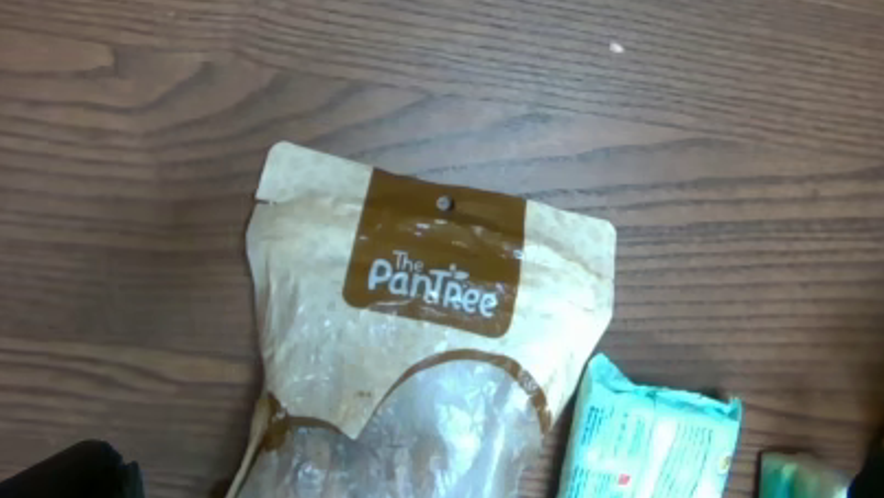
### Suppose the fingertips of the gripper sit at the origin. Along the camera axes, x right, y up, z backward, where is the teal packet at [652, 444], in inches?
(3.1, -2.2, -8.2)

